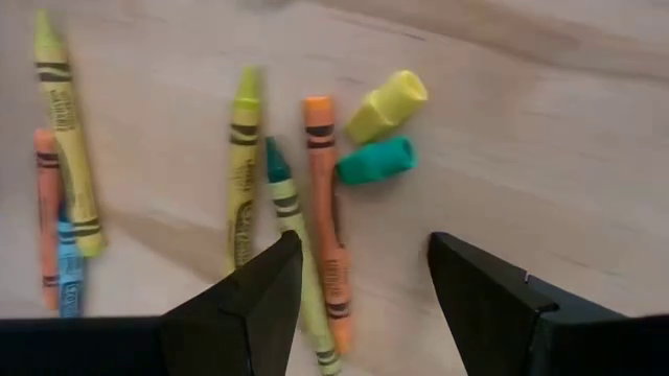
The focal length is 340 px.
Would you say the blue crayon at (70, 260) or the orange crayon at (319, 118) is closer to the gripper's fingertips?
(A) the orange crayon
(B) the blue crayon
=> (A) the orange crayon
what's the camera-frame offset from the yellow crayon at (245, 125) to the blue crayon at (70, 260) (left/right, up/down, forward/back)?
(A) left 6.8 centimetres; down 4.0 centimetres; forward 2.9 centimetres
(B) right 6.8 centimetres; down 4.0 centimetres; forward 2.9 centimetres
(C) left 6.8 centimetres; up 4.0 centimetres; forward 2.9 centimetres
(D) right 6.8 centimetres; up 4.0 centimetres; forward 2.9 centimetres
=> (A) left 6.8 centimetres; down 4.0 centimetres; forward 2.9 centimetres
